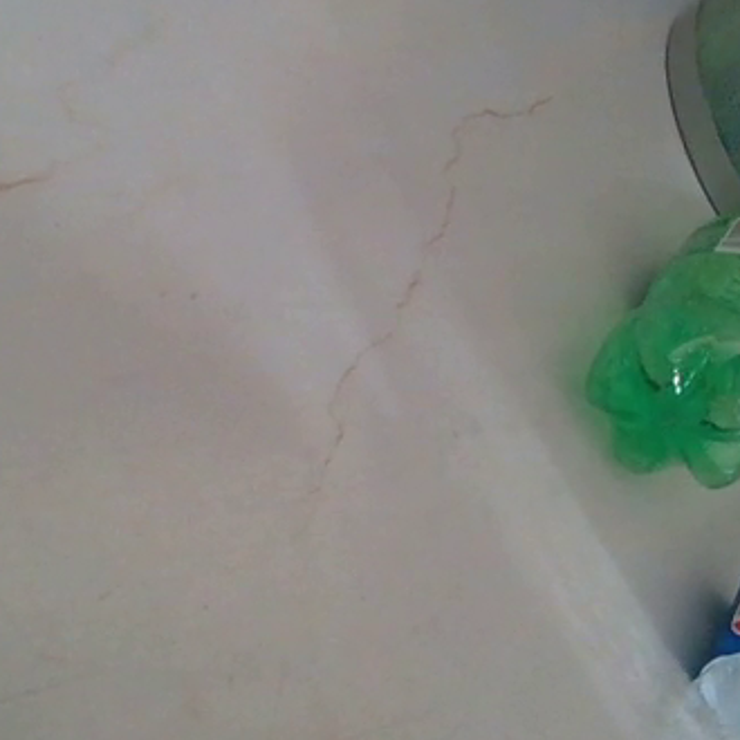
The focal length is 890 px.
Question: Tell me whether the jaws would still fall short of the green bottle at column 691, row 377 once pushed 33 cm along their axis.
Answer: no

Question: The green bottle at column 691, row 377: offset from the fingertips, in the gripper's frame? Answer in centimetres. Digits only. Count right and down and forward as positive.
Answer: 11, 7, 17

